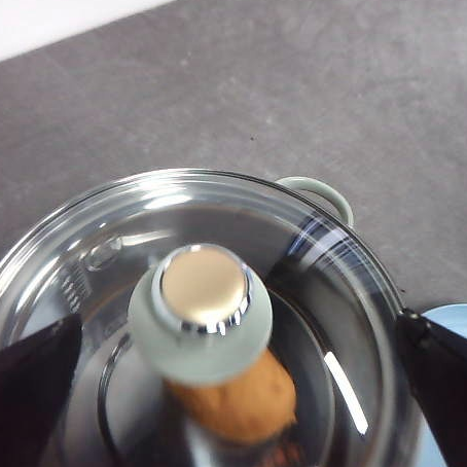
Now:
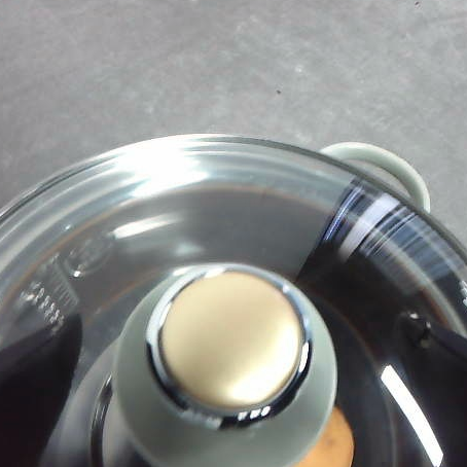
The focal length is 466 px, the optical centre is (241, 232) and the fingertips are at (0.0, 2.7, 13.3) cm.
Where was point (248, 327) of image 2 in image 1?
[214, 280]
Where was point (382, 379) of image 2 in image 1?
[325, 360]
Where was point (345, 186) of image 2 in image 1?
[292, 207]
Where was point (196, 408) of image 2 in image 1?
[182, 323]
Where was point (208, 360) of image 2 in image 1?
[189, 297]
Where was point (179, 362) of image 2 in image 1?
[172, 297]
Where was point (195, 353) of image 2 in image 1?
[182, 292]
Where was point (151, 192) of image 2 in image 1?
[150, 209]
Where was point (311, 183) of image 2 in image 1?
[267, 205]
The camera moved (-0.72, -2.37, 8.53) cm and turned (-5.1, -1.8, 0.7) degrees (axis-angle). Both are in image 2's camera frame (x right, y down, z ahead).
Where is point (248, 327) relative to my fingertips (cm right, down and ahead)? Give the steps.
Same point in image 1: (214, 280)
Lens distortion: small
Corrected for the turn = (214, 280) rotated by (5.1, 1.8, -0.7) degrees = (229, 239)
Parallax in y = 239 - 327 = -88 px
Pixels from centre = 239 - 232 = 7 px
Depth = (focal length * move down - pixels from centre * move ahead) / parallax = (466 * (-2.37) - 7 * 8.53) / (-88) = (-1104.42 - 59.71) / (-88) = -1164.13 / (-88) = 13.2 cm
Right of the camera = (x - centre x) * depth / focal length = (248 - 241) * 13.2 / 466 = 0.2 cm
Down from the camera = (y - centre y) * depth / focal length = (327 - 232) * 13.2 / 466 = 2.7 cm
From the fingertips = (right, down, depth) - fingertips = (0.2, 2.7, 13.2) - (0.0, 2.7, 13.3) = (0.2, 0.0, -0.1) cm
Would closing now pinch that exact spot? yes
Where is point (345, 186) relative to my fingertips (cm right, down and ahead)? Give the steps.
Same point in image 1: (292, 207)
Lens distortion: small
Corrected for the turn = (292, 207) rotated by (5.1, 1.8, -0.7) degrees = (307, 164)
Parallax in x = 307 - 345 = -38 px
Pixels from centre = 307 - 241 = 66 px
Depth = (focal length * move right - pixels from centre * move ahead) / parallax = (466 * (-0.72) - 66 * 8.53) / (-38) = (-335.52 - 562.98) / (-38) = -898.5 / (-38) = 23.6 cm
Right of the camera = (x - centre x) * depth / focal length = (345 - 241) * 23.6 / 466 = 5.3 cm
Down from the camera = (y - centre y) * depth / focal length = (186 - 232) * 23.6 / 466 = -2.3 cm
From the fingertips = (right, down, depth) - fingertips = (5.3, -2.3, 23.6) - (0.0, 2.7, 13.3) = (5.3, -5.0, 10.3) cm
Would closing now pinch that exact spot? no
